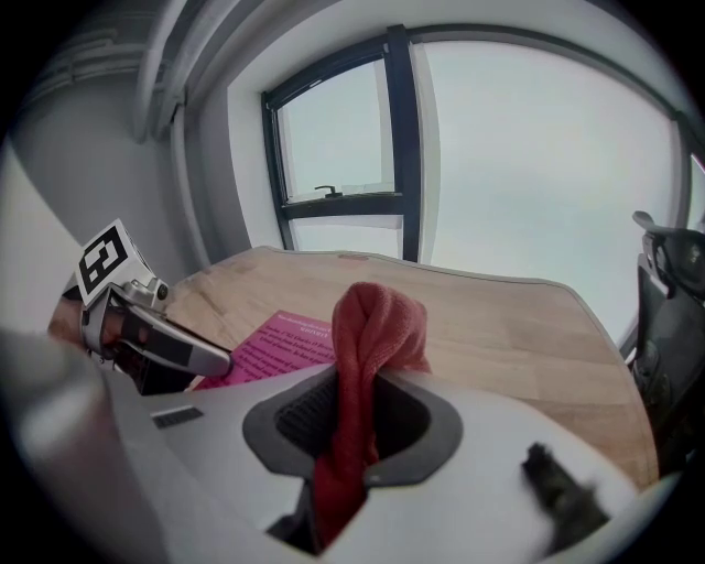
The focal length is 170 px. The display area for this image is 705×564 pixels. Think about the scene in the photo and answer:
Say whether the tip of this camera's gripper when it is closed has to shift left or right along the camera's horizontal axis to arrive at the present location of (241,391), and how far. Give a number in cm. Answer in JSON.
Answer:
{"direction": "left", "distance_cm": 4.1}

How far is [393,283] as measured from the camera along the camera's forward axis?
0.372 metres

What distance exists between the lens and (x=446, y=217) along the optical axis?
0.704 m

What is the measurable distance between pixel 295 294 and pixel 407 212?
23.39 inches

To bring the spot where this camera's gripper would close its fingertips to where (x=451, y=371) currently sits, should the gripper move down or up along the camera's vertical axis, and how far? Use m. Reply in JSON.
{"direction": "down", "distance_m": 0.058}

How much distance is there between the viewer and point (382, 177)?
76.7 cm

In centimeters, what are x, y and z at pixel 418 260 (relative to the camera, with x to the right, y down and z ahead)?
(30.0, -9.8, 77.4)

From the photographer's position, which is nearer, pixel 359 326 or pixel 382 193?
pixel 359 326

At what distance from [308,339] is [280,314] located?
0.206 feet

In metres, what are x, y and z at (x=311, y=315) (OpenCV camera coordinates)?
(-0.081, 0.063, 0.294)

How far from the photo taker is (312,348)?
15.0 centimetres

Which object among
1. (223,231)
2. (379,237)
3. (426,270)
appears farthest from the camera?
(223,231)

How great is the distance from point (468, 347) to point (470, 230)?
688mm

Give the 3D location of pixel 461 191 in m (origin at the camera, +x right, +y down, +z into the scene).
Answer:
(0.469, -0.401, 0.620)

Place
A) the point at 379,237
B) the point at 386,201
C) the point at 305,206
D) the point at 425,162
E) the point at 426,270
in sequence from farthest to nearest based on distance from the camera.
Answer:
the point at 305,206 > the point at 379,237 > the point at 386,201 > the point at 425,162 > the point at 426,270

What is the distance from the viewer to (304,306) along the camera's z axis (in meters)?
0.322

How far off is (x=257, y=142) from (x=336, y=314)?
52.32 inches

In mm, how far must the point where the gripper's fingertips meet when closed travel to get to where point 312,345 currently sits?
60

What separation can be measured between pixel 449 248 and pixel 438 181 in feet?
1.065

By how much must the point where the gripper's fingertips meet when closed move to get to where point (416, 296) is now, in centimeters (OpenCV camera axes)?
(12.9, -2.1, 21.3)

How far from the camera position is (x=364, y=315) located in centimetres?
9.9

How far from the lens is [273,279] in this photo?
46.3 cm

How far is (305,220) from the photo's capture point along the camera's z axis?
3.635 ft

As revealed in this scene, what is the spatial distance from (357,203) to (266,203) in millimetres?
654

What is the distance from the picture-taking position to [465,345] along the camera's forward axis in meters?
0.204

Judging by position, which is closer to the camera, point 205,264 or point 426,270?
point 426,270

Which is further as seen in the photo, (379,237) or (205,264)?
(205,264)
